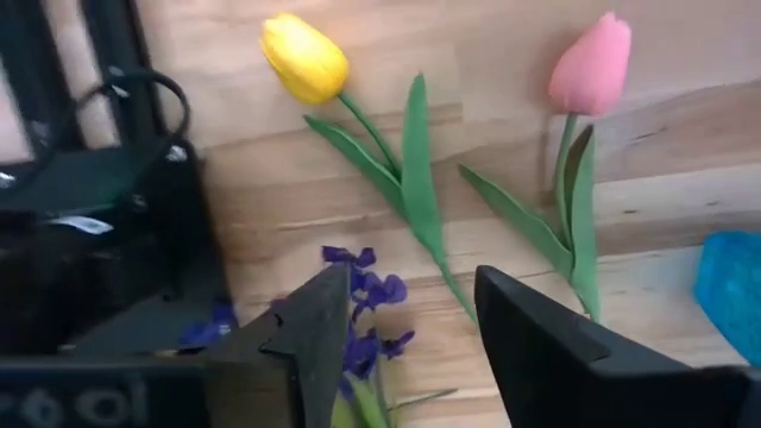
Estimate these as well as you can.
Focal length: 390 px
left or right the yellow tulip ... left
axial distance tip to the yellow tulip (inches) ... 4
